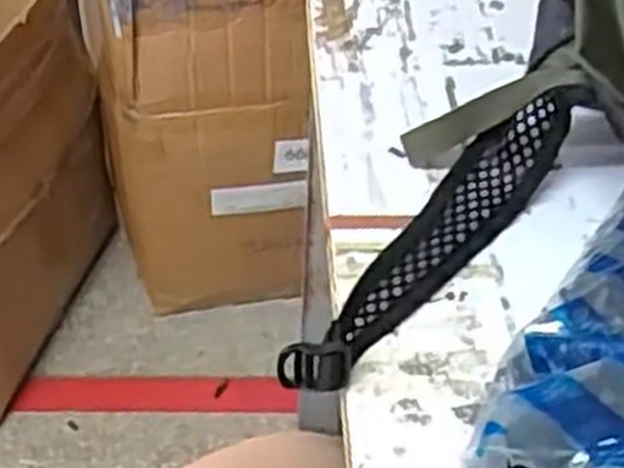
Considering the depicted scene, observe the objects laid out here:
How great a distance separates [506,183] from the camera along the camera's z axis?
592mm

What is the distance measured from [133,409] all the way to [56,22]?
1.775 ft

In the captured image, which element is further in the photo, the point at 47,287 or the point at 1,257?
the point at 47,287

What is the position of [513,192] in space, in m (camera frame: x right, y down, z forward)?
(0.116, -0.024, 0.591)

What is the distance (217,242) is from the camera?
1310mm

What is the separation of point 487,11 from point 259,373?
0.768 m

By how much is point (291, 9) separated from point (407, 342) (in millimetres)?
670

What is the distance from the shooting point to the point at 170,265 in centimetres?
135.4

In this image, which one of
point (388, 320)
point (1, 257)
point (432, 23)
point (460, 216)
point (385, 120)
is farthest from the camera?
point (1, 257)

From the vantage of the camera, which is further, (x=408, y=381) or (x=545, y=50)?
(x=545, y=50)

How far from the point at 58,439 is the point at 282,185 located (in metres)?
0.462

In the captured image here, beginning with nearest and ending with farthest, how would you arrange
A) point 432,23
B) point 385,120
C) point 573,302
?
1. point 573,302
2. point 385,120
3. point 432,23

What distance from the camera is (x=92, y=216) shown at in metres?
1.383

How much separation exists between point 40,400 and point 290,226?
1.389 feet

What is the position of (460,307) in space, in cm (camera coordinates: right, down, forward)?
(7.9, 3.9, 54.1)

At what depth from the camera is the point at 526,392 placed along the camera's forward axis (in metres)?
0.415

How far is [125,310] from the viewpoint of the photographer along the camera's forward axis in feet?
4.771

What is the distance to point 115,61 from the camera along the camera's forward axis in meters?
1.144

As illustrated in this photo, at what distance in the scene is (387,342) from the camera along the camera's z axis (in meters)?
0.521

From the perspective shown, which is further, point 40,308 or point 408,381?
point 40,308

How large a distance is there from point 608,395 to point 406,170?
0.807ft

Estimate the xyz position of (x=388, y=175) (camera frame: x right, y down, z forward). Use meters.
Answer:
(0.046, -0.036, 0.608)

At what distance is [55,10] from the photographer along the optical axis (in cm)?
114.5
